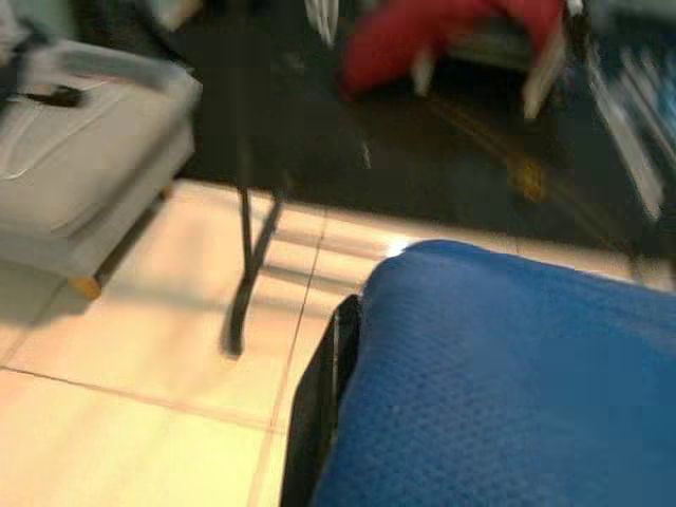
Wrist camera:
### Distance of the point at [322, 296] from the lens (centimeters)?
101cm

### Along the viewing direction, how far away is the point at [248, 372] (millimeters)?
866mm

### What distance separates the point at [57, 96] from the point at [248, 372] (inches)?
25in

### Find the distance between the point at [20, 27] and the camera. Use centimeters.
87cm

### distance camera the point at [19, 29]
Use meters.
0.87m

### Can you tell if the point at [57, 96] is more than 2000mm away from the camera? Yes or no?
No

